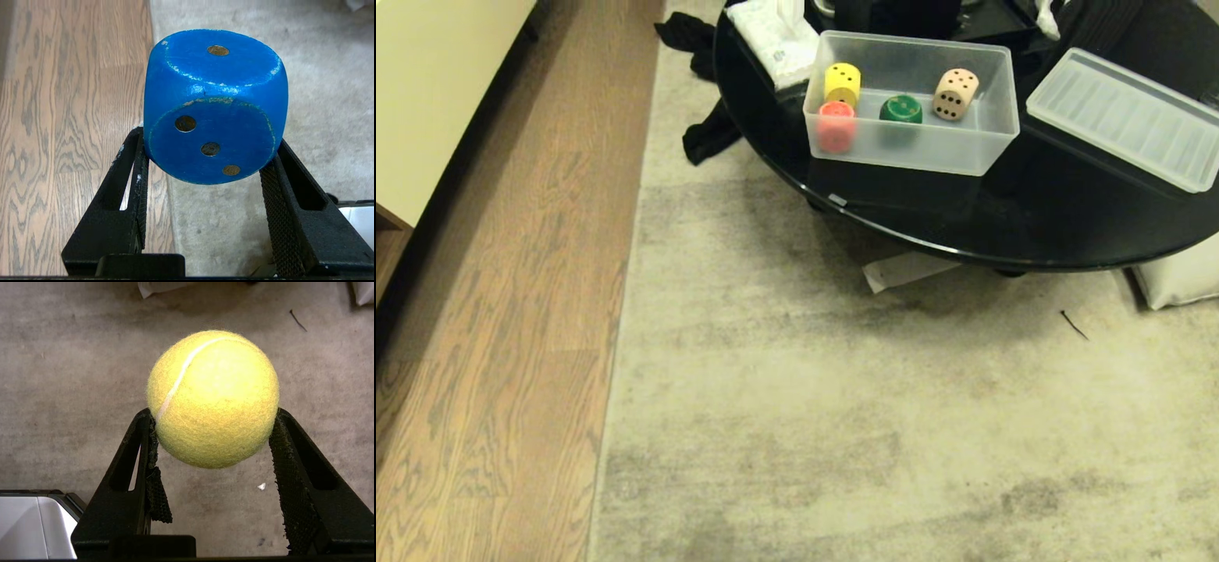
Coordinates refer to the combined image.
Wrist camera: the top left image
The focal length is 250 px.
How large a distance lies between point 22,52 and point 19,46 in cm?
2.1

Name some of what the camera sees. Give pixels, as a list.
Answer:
- blue die [215,105]

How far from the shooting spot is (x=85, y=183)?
25.43 inches

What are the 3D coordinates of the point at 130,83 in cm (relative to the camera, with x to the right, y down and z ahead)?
(-15.8, -15.7, 71.3)

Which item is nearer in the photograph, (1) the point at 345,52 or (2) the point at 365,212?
(2) the point at 365,212

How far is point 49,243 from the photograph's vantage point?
615 mm

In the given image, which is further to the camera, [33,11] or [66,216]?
[33,11]

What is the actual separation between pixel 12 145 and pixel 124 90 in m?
0.339

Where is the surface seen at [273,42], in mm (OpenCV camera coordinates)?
(246, -279, 737)

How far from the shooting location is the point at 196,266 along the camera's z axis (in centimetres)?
59.0

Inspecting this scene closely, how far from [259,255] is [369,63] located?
603mm

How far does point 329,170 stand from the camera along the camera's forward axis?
2.127 ft

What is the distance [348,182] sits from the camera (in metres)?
0.640

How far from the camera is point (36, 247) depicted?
2.012ft

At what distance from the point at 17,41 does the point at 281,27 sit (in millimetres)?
782

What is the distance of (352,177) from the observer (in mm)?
643

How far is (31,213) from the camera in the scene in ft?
2.075
